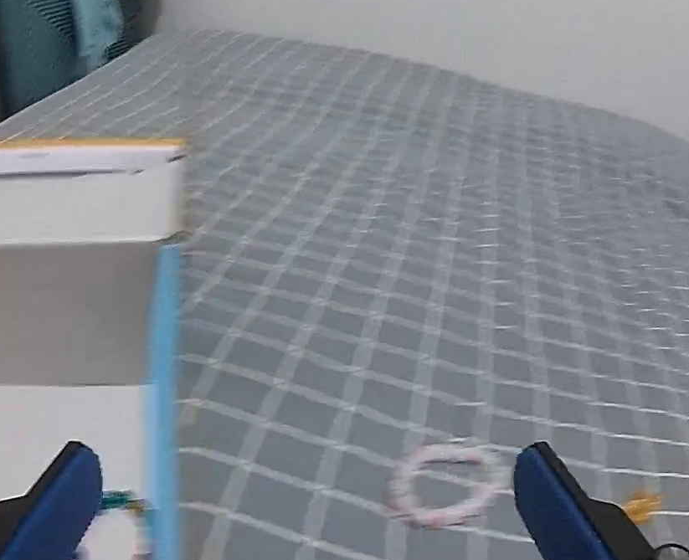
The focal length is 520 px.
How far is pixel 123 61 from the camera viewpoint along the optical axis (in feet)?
3.159

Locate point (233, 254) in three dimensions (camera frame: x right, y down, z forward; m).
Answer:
(-0.107, -0.026, 0.493)

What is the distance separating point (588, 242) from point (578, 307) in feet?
0.568

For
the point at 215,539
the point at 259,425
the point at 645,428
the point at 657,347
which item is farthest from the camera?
the point at 657,347

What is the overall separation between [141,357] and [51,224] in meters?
0.232

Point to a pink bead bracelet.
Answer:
[447, 496]

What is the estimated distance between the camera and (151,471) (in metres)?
0.165

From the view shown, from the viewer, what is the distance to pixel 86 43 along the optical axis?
35.11 inches

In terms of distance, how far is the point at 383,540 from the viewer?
0.265 m

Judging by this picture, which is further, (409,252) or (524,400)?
(409,252)

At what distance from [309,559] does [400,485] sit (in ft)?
0.247

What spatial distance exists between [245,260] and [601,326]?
1.206ft

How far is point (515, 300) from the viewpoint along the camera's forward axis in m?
0.500

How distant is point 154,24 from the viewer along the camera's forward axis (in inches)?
45.35

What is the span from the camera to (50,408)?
299mm

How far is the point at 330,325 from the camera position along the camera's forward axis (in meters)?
0.421

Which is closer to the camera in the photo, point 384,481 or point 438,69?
point 384,481

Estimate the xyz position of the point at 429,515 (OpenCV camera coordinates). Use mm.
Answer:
(51, 138, 279)
